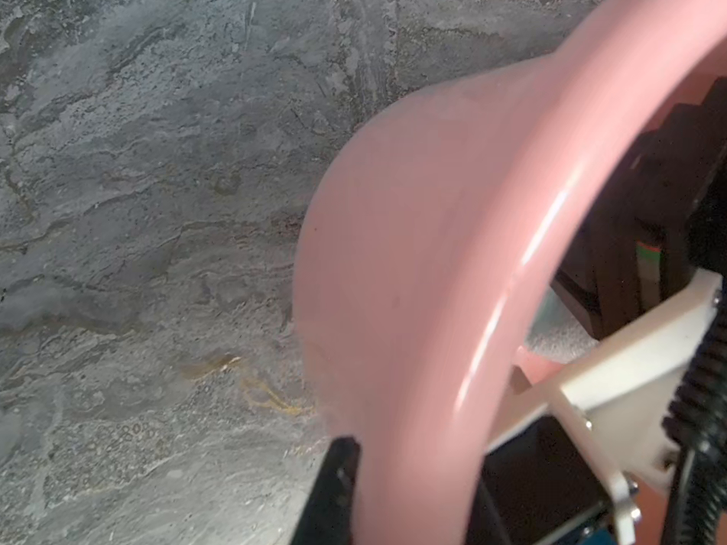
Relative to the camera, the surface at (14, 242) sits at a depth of 25.7 centimeters.
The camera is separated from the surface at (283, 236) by 27.5 centimeters.
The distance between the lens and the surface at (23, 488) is 26.2 centimeters.
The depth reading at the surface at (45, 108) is 25.5 centimeters.
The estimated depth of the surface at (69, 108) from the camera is 25.7 centimeters.
